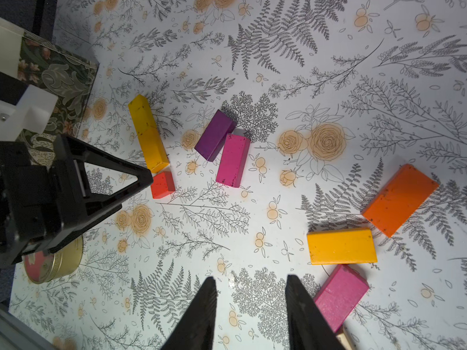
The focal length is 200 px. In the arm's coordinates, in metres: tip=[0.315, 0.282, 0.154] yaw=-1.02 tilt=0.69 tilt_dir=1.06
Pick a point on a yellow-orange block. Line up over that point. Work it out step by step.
Yellow-orange block: pixel (342, 245)
Going straight down, the gripper lands at: (297, 237)
Error right in the image ≈ 0.046 m
Error up in the image ≈ -0.001 m
Image right, in the arm's axes = (cos(yaw), sin(yaw)) = (cos(-1.02), sin(-1.02)) = (0.523, -0.852)
Image up, in the arm's axes = (-sin(yaw), cos(yaw)) = (0.852, 0.523)
Move = error right * image right + error up * image up = 0.046 * (0.523, -0.852) + (-0.001) * (0.852, 0.523) = (0.023, -0.040) m
Target = tip + move = (0.315, 0.282) + (0.023, -0.040) = (0.338, 0.242) m
Distance to move = sqrt(0.023^2 + (-0.040)^2) = 0.046 m
Lined up to begin with (within 0.02 m)? 0.046 >= 0.02, so no
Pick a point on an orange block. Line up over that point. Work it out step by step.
Orange block: pixel (399, 199)
Going straight down, the gripper lands at: (297, 237)
Error right in the image ≈ 0.095 m
Error up in the image ≈ 0.040 m
Image right, in the arm's axes = (cos(yaw), sin(yaw)) = (cos(-1.02), sin(-1.02)) = (0.523, -0.852)
Image up, in the arm's axes = (-sin(yaw), cos(yaw)) = (0.852, 0.523)
Move = error right * image right + error up * image up = 0.095 * (0.523, -0.852) + 0.040 * (0.852, 0.523) = (0.084, -0.060) m
Target = tip + move = (0.315, 0.282) + (0.084, -0.060) = (0.399, 0.222) m
Distance to move = sqrt(0.084^2 + (-0.060)^2) = 0.103 m
Lined up to begin with (within 0.02 m)? 0.103 >= 0.02, so no
